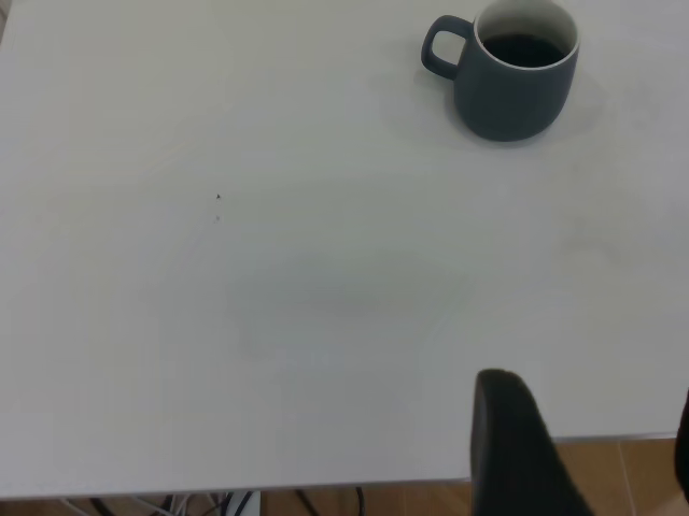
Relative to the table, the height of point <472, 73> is 5.7 centimeters.
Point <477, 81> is 5.5 centimeters above the table.
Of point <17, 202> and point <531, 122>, point <17, 202> is lower.
